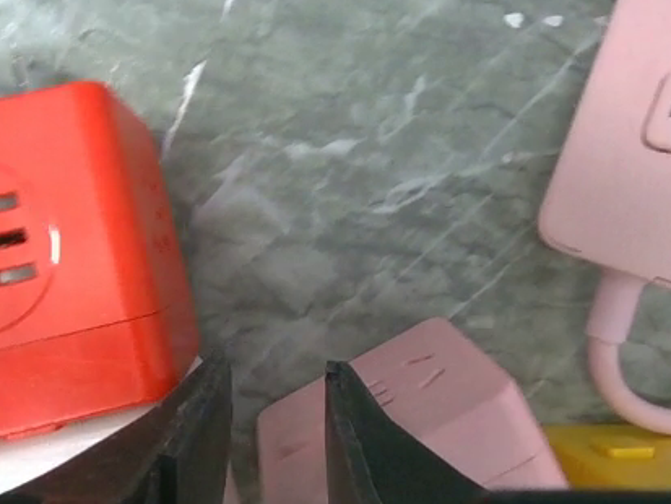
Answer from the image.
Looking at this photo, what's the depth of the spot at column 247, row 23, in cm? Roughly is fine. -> About 18 cm.
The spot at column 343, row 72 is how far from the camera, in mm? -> About 186 mm.
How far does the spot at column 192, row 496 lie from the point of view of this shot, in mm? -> About 98 mm.
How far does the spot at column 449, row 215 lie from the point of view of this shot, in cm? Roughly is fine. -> About 20 cm.
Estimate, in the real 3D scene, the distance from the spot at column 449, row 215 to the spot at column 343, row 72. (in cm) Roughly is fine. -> About 5 cm.
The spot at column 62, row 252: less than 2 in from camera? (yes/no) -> No.
